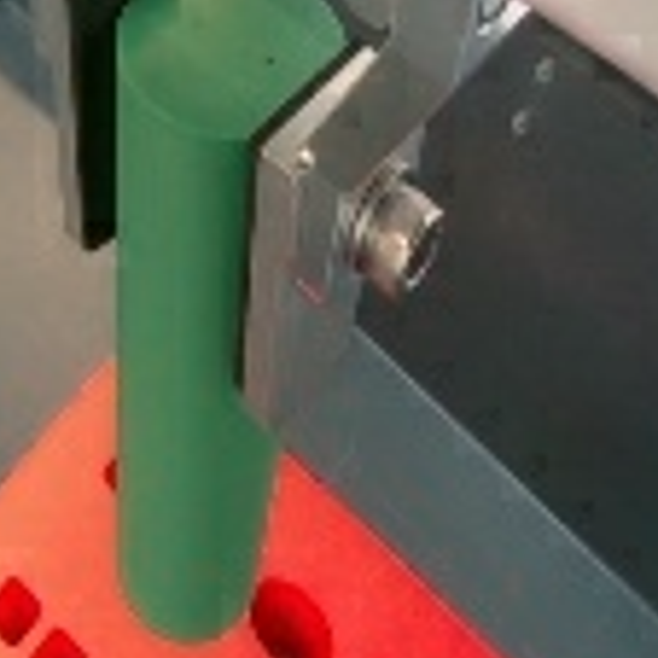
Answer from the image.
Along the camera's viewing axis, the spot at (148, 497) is 0.166 m out.
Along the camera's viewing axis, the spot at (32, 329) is 0.459 m out.
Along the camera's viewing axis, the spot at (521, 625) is 0.438 m out.
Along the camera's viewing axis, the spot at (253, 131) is 0.123 m out.
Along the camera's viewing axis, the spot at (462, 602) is 0.438 m out.
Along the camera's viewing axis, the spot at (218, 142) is 0.121 m out.
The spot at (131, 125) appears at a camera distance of 0.126 m.
